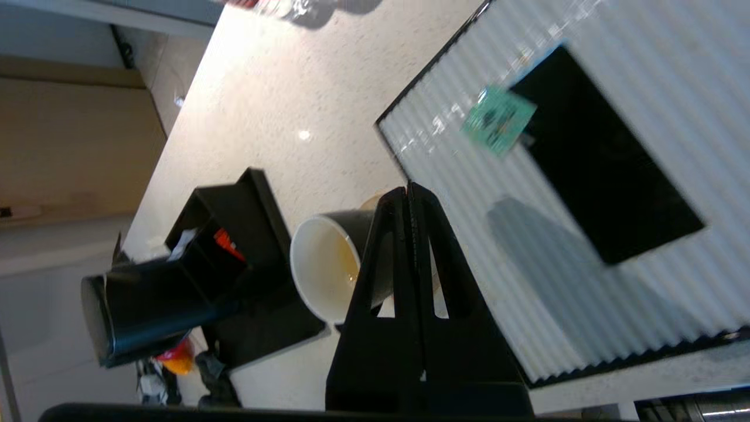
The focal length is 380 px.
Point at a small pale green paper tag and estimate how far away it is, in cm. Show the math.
Pixel: (501, 113)
Endpoints: (482, 143), (513, 93)
Size in pixels = sqrt((513 - 482)^2 + (143 - 93)^2) = 59 px
Real size: about 2.1 cm
Distance from the camera = focal length * real size / size in pixels = 380 * 2.1 / 59 = 13.5 cm
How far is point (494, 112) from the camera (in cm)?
13.9
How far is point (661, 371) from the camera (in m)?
0.245
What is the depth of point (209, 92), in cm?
57.8
